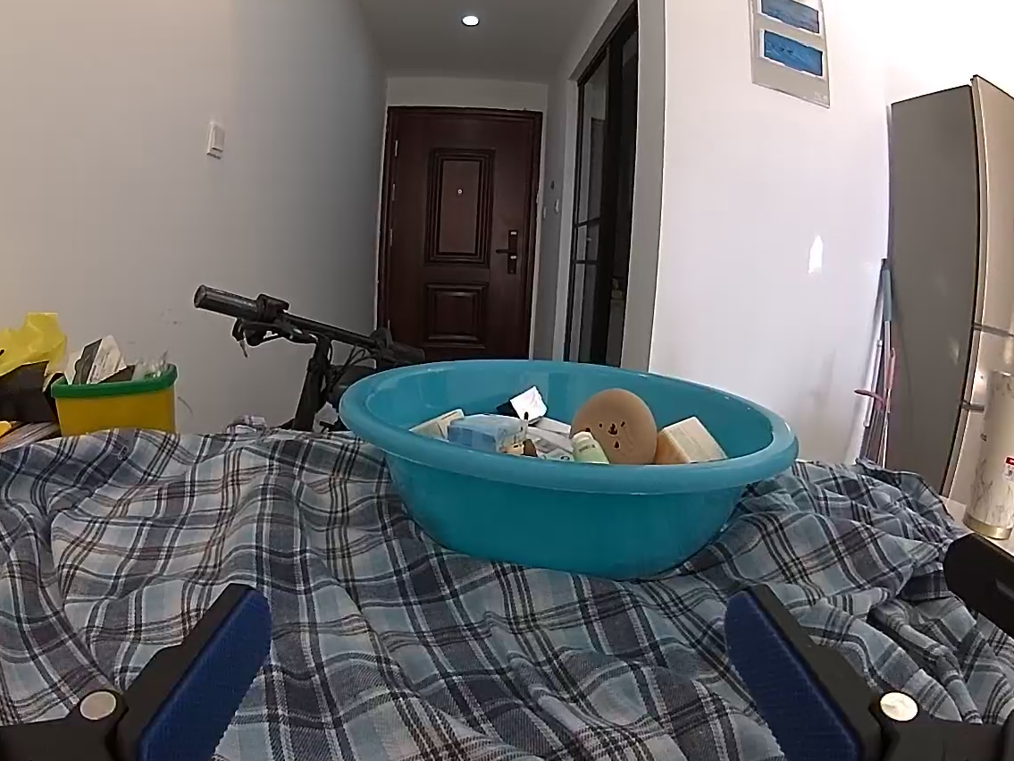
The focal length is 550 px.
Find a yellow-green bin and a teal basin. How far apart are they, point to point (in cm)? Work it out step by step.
Yellow-green bin: at (118, 402), depth ≈ 44.4 cm
Teal basin: at (572, 514), depth ≈ 29.5 cm
Offset across the image ≈ 41.8 cm
Depth offset = 44.4 - 29.5 = 14.9 cm
Total distance = sqrt(offset across the image^2 + depth offset^2) = sqrt(41.8^2 + 14.9^2) = 44.4 cm
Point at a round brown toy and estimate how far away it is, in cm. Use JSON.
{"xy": [616, 429], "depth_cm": 42.8}
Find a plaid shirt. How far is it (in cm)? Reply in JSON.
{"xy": [411, 684], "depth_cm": 23.0}
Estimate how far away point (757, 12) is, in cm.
131.5
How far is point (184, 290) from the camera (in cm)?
114.9
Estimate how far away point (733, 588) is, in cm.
33.4
